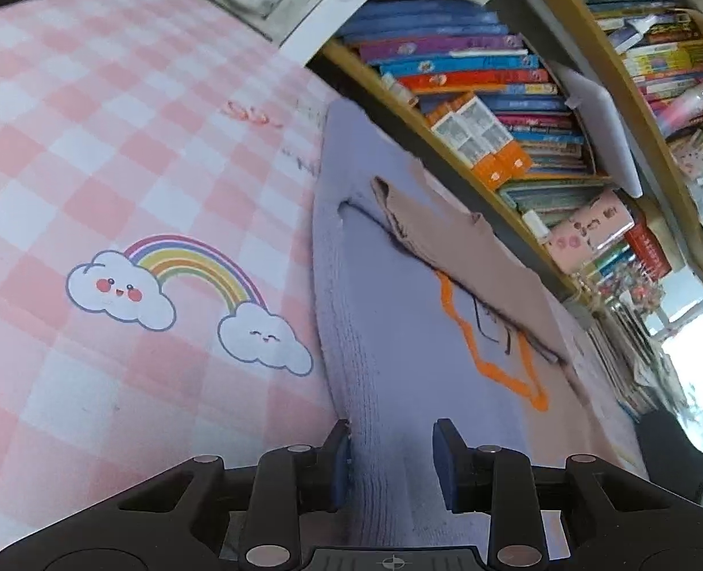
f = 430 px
Estimate the distance from the camera to the surface at (533, 424). Reply in plain English. Relative to the camera, the surface at (533, 424) sits at a depth of 0.287 m.
Is the surface at (151, 0) or is the surface at (293, 477) the farther one from the camera? Reply in plain English. Of the surface at (151, 0) and the surface at (293, 477), the more distant from the viewpoint is the surface at (151, 0).
Relative to the camera, is the surface at (512, 59) nearer than the surface at (68, 80)? Nope.
Estimate how far from the lens the surface at (175, 143) is. Reply in plain English. Relative to the camera, the surface at (175, 143) sits at a depth of 0.209 m.
the depth at the surface at (166, 523)? Reply in plain English. Seen from the camera, the surface at (166, 523) lies at a depth of 0.060 m.
